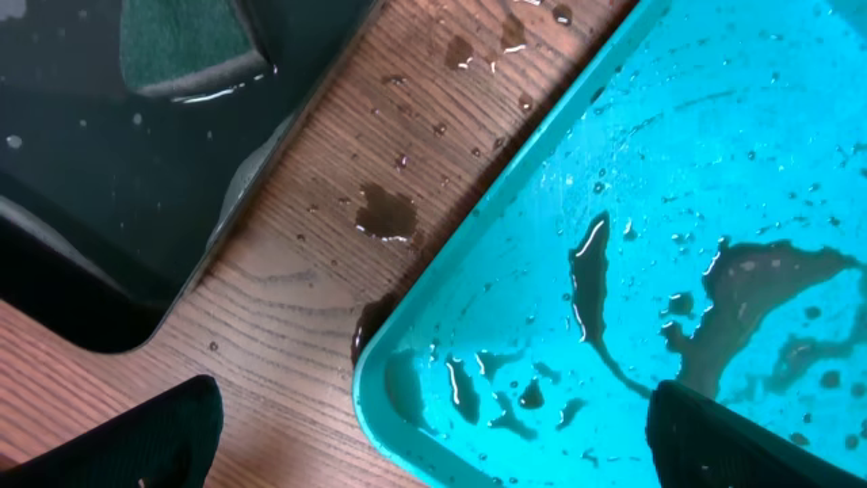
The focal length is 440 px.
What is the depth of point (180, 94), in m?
0.190
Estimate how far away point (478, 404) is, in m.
0.229
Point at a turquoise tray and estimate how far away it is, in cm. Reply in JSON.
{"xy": [652, 258], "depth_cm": 21.0}
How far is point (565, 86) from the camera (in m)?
0.197
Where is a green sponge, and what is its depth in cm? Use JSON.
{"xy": [187, 41], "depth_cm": 16.9}
